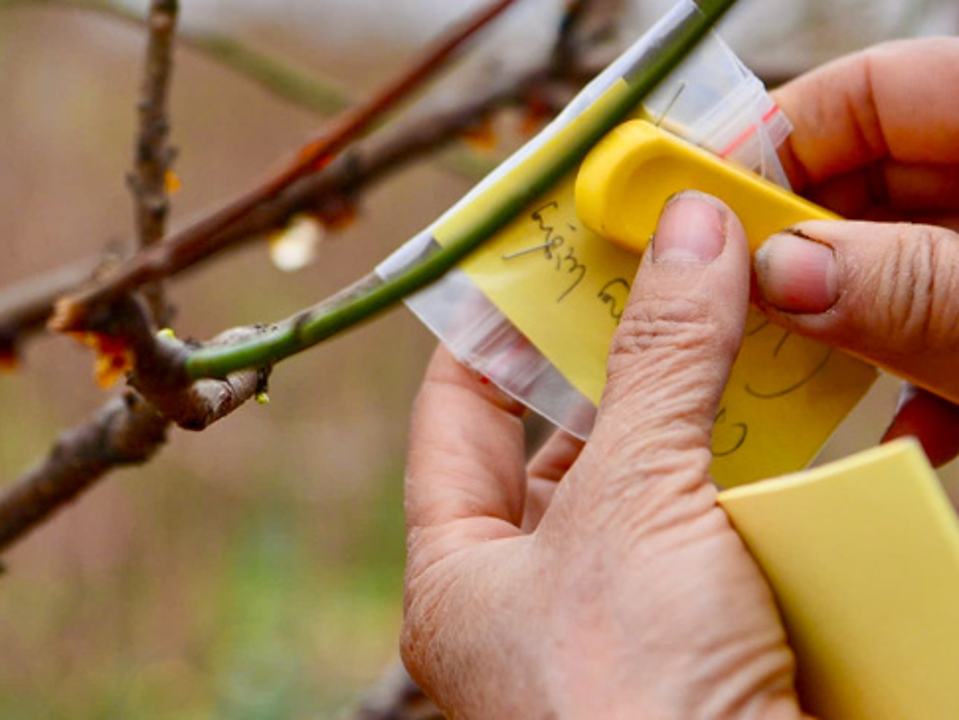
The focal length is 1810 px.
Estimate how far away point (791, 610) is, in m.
0.28
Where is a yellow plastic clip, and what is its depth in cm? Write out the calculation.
Pixel: (669, 173)
Edge pixels: (576, 179), (835, 214)
Size in the image = √((835 - 576)² + (214 - 179)²) = 261 px
Physical size ≈ 4.6 cm
Depth = focal length · physical size / size in the image = 1810 · 4.6 / 261 = 31.9 cm
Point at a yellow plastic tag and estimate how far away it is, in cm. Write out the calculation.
Pixel: (592, 303)
Edge pixels: (449, 216), (829, 434)
Size in the image = √((829 - 449)² + (434 - 216)²) = 438 px
Physical size ≈ 7.9 cm
Depth = focal length · physical size / size in the image = 1810 · 7.9 / 438 = 32.6 cm
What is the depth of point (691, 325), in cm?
29.4
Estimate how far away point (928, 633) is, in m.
0.26
